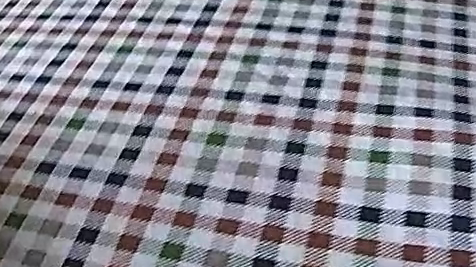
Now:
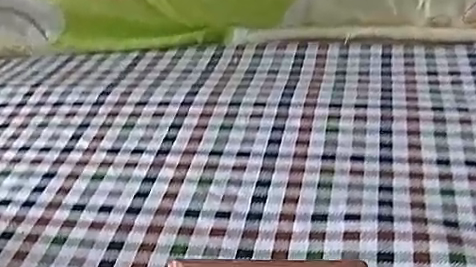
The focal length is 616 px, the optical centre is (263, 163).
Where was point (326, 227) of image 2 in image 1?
[393, 122]
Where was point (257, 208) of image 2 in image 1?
[312, 93]
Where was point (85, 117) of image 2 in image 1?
out of view
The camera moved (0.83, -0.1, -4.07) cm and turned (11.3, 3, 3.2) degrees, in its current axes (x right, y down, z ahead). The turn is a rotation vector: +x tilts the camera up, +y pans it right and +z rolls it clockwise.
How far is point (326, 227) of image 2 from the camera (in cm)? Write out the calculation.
Same point in image 1: (393, 122)
Lens distortion: small
With the camera's turn undone = (393, 122) rotated by (-11.3, -3, -3.2) degrees = (361, 237)
Disparity in x = 361 - 326 = 35 px
Pixels from centre = 361 - 263 = 98 px
Depth = (focal length * move right - pixels from centre * move ahead) / disparity = (616 * 0.83 - 98 * (-4.07)) / 35 = (511.28 - (-398.86)) / 35 = 910.14 / 35 = 26.0 cm
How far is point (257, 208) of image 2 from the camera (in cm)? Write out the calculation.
Same point in image 1: (312, 93)
Lens distortion: small
With the camera's turn undone = (312, 93) rotated by (-11.3, -3, -3.2) degrees = (279, 213)
Disparity in x = 279 - 257 = 22 px
Pixels from centre = 279 - 263 = 16 px
Depth = (focal length * move right - pixels from centre * move ahead) / disparity = (616 * 0.83 - 16 * (-4.07)) / 22 = (511.28 - (-65.12)) / 22 = 576.4 / 22 = 26.2 cm
